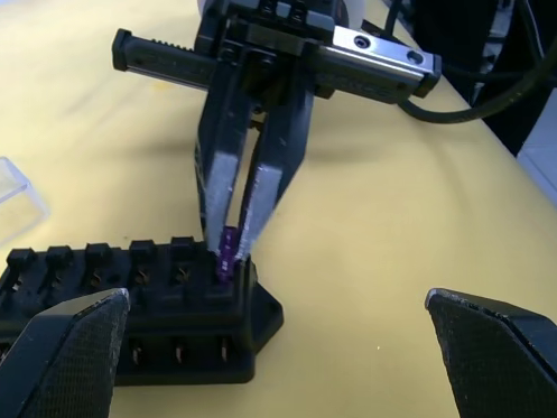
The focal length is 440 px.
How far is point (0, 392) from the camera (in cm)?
6.0
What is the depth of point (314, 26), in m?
0.150
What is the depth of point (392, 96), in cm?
17.1
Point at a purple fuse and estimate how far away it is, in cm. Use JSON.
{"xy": [230, 238], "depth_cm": 14.3}
